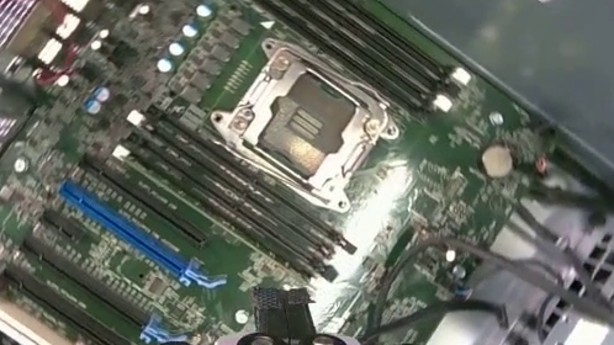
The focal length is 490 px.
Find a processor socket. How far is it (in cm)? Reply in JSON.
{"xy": [306, 125], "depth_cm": 30.8}
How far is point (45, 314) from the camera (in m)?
0.30
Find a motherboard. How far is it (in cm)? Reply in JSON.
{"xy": [241, 128], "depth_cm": 30.0}
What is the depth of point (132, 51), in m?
0.30
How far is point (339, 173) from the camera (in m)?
0.31
